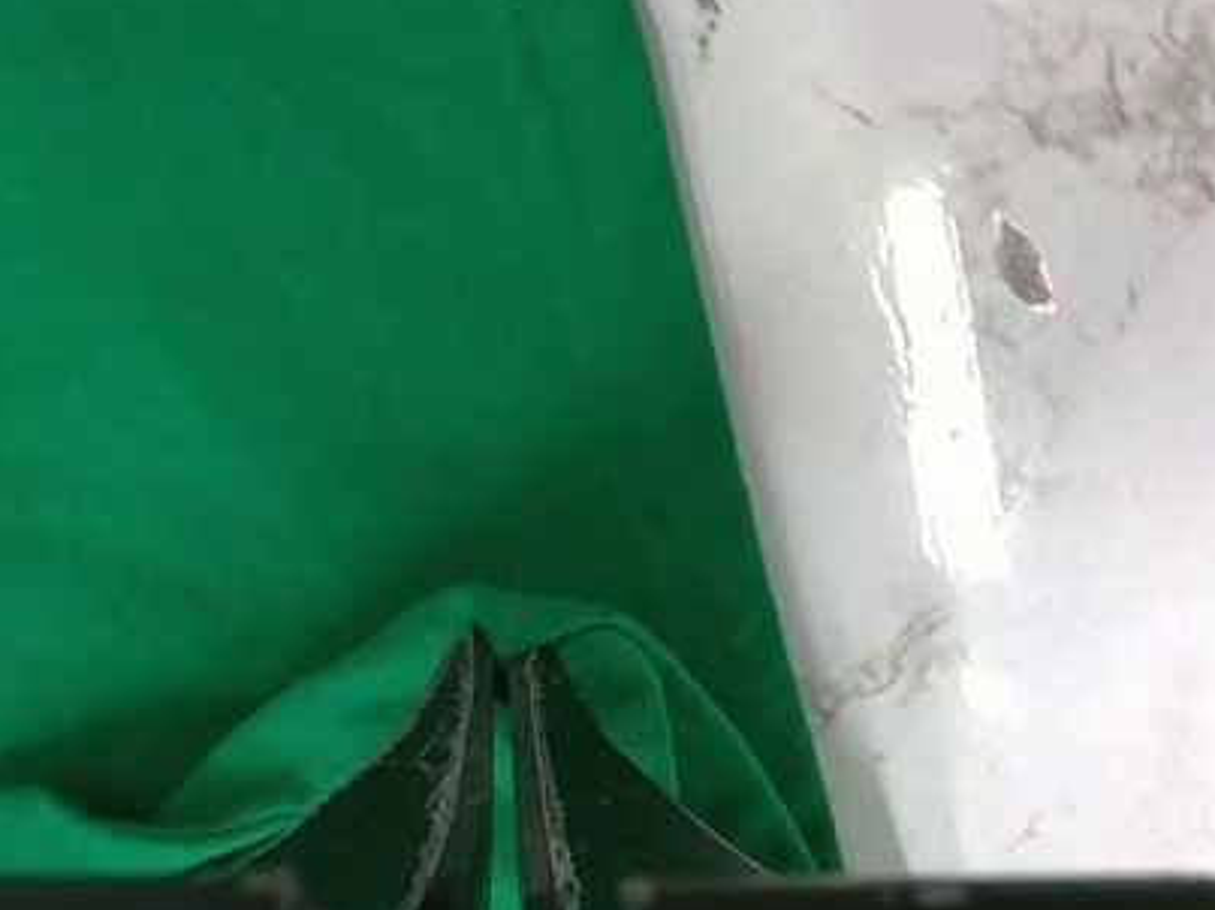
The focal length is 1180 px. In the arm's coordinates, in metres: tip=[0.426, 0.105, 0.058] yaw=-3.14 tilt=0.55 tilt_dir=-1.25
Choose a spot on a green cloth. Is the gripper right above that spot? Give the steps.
Green cloth: at (122, 251)
Where the gripper would land: (551, 559)
Offset right in the picture ≈ -0.067 m
Offset up in the picture ≈ 0.047 m
Picture right, in the arm's axes = (cos(yaw), sin(yaw)) = (cos(-3.14), sin(-3.14)) = (-1.000, -0.002)
Picture up, in the arm's axes = (-sin(yaw), cos(yaw)) = (0.002, -1.000)
Move = offset right * picture right + offset up * picture up = -0.067 * (-1.000, -0.002) + 0.047 * (0.002, -1.000) = (0.067, -0.047) m
Goal = tip + move = (0.426, 0.105) + (0.067, -0.047) = (0.493, 0.058) m
Distance to move = sqrt(0.067^2 + (-0.047)^2) = 0.082 m
Lined up (within 0.02 m)? 0.082 >= 0.02, so no
